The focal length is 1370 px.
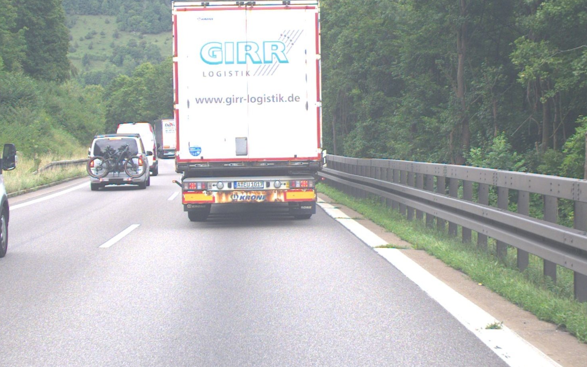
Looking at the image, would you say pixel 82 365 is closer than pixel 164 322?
Yes

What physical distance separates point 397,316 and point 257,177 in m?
14.7

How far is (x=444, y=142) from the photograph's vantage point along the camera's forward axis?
47.1 metres

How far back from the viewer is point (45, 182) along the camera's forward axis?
48.9 metres

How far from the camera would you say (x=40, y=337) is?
1084 centimetres

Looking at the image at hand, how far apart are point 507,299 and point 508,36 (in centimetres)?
3500

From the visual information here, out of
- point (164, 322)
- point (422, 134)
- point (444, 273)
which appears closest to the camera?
point (164, 322)

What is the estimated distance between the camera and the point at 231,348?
33.8 feet

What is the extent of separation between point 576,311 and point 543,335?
2.68 ft

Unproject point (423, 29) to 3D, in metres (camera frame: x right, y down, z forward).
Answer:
(4.56, -5.37, 48.13)

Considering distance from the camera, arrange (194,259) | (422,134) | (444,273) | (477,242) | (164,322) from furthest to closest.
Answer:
(422,134)
(477,242)
(194,259)
(444,273)
(164,322)

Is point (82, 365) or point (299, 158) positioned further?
point (299, 158)

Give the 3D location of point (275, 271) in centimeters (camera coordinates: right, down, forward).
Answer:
(-21, 103, 1625)

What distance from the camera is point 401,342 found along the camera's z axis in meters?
10.5

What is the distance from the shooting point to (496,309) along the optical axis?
41.7 feet

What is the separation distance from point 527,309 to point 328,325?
7.55ft

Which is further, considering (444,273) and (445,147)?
(445,147)

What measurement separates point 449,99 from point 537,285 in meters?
34.2

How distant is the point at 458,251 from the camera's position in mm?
18010

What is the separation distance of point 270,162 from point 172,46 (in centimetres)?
252

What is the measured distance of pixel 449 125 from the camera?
44.9m

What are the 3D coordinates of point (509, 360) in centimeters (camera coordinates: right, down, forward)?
(152, 124, 972)

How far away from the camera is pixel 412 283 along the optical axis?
1473 centimetres
